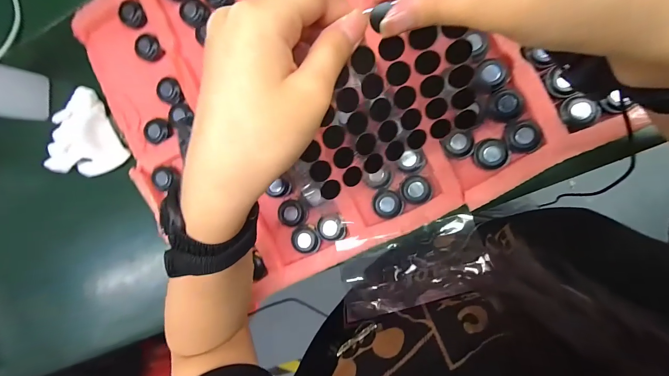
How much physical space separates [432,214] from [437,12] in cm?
18.9

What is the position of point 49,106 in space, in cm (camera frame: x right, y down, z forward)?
(-36.6, -10.5, 38.1)

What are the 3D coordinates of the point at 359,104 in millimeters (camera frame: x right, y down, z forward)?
(14, -47, 166)

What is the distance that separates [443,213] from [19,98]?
496 millimetres

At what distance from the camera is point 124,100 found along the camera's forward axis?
0.341 meters

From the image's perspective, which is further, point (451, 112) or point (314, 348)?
point (314, 348)

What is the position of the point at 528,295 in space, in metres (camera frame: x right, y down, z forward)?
(0.105, 0.058, 0.160)

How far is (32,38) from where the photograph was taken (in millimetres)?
414

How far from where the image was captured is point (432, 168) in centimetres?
28.1

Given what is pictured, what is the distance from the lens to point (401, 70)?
0.532 feet

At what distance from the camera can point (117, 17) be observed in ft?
1.110

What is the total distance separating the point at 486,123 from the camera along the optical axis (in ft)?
0.912

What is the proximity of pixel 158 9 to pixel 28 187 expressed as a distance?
40.7 cm

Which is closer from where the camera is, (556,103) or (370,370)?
(370,370)

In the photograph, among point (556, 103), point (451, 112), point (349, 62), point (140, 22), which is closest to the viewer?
point (349, 62)

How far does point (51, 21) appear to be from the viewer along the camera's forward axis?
0.423 metres

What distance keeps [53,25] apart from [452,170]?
22.65 inches

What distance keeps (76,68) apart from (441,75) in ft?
1.667

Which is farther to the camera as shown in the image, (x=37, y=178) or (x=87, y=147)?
(x=37, y=178)

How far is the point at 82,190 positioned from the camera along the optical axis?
0.588 metres

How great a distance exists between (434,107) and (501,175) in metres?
0.136

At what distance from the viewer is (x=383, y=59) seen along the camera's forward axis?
6.20 inches

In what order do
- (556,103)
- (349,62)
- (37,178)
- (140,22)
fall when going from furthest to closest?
1. (37,178)
2. (140,22)
3. (556,103)
4. (349,62)
